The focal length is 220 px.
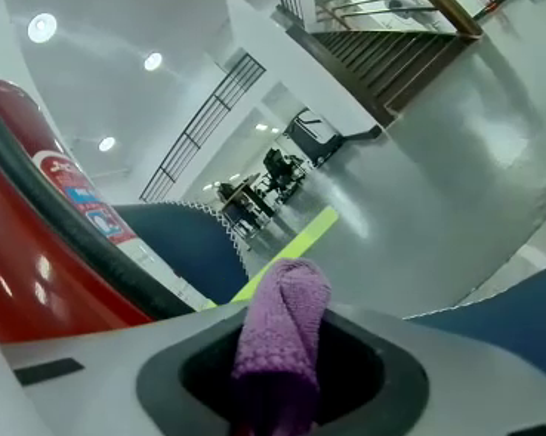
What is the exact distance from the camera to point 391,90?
1.778 meters

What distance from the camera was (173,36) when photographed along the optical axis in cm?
442.9

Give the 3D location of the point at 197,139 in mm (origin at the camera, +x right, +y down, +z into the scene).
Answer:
(-2202, -2215, 6064)

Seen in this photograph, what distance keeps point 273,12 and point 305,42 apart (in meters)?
5.080

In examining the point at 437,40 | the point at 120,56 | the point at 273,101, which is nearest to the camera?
the point at 437,40

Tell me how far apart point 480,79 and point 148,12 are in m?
6.150

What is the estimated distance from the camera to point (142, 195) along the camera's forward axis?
7.059 metres

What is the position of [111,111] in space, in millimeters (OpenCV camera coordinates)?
(-4366, -2701, 4902)

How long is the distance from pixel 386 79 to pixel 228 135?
4670 millimetres

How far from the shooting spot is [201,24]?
4.612 m

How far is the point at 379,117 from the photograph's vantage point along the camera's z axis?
5.272ft

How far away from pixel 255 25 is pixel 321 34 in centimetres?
302.8

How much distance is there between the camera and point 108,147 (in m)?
5.719

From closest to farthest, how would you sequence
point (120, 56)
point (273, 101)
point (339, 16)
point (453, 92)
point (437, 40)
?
1. point (453, 92)
2. point (437, 40)
3. point (339, 16)
4. point (120, 56)
5. point (273, 101)

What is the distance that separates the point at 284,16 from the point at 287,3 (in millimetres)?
766

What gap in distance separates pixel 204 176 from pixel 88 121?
142.61 inches

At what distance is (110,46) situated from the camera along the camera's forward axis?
3517 millimetres

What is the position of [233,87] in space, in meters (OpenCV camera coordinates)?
(-1.132, -3.487, 5.417)

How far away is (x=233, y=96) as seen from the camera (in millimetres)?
5490

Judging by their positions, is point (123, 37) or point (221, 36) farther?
point (221, 36)

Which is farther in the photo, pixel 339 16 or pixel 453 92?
pixel 339 16

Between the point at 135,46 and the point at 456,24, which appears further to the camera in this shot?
the point at 135,46

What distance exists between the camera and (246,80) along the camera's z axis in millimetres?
5283
